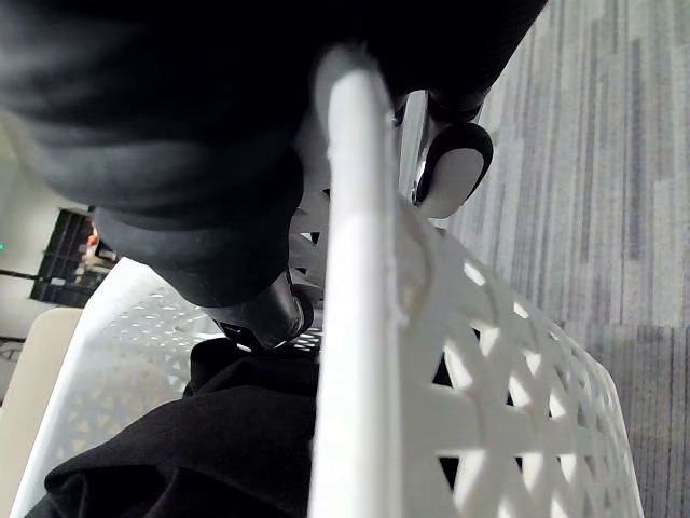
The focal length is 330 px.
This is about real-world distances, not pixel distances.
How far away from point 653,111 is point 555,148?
0.15 m

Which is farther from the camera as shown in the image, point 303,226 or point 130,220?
point 303,226

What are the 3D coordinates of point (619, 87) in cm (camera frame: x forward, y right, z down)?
(59.9, 52.5, -33.9)

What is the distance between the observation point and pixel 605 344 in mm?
532

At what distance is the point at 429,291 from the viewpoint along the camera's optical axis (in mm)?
68

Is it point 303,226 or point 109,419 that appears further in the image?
point 109,419

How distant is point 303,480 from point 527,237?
0.71 meters

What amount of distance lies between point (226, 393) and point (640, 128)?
0.77 m

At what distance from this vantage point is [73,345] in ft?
0.66

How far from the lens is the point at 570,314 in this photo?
1.903 ft

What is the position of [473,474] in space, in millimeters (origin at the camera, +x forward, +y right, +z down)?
(62, 26, 39)

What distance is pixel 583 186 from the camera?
61.2 cm

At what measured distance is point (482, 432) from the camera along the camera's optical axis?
0.07m

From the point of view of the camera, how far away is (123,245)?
0.06 meters

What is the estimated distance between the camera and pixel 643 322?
50.0cm

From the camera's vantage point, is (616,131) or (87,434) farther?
(616,131)

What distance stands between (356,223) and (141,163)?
32 mm
